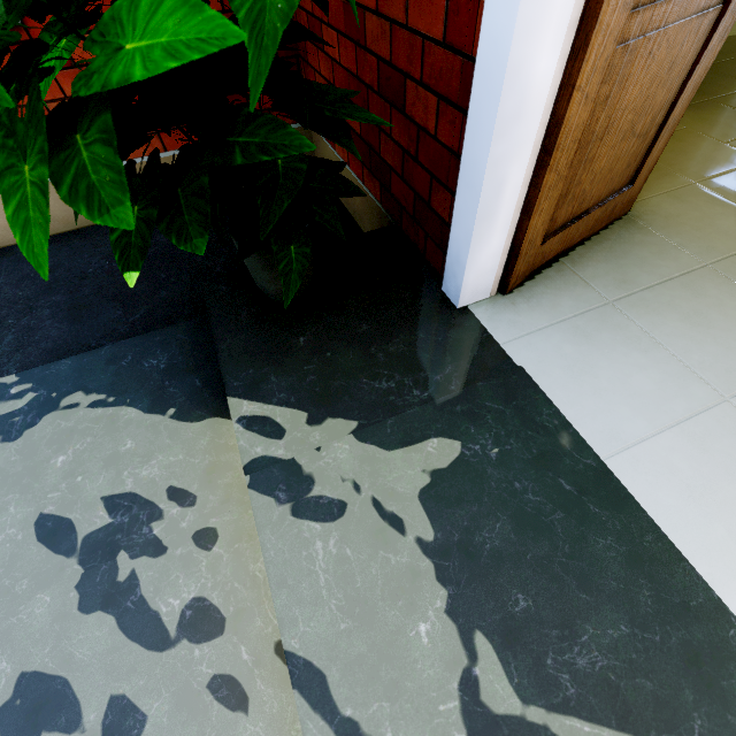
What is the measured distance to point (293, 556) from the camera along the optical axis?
98cm

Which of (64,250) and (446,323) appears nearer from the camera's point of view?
(446,323)

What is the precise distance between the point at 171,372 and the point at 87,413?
0.35m

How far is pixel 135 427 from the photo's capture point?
1.47 metres

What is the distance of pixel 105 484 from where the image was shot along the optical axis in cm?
133

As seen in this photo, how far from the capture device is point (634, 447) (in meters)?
1.11

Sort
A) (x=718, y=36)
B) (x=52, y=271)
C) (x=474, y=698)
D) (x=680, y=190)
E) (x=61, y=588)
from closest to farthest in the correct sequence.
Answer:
(x=474, y=698), (x=61, y=588), (x=718, y=36), (x=680, y=190), (x=52, y=271)

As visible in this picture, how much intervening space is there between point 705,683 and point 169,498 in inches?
60.1

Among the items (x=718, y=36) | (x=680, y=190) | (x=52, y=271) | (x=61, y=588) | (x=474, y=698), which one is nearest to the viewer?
(x=474, y=698)

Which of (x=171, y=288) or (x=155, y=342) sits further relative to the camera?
(x=171, y=288)

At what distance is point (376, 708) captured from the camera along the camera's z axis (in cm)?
80

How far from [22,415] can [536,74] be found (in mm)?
2156

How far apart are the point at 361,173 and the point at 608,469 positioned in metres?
1.87

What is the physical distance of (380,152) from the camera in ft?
5.78

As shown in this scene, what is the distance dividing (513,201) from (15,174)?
1.25 metres

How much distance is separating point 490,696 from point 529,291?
52.3 inches

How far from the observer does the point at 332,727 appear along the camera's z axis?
2.57ft

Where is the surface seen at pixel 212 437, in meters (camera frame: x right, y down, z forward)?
(-0.60, 0.27, 1.42)

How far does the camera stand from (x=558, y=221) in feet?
4.70

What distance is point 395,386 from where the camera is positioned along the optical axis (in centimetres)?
128

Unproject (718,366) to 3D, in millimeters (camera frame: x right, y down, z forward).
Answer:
(1210, -6, 1271)

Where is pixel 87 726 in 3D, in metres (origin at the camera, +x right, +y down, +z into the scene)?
(-0.72, 0.93, 0.95)
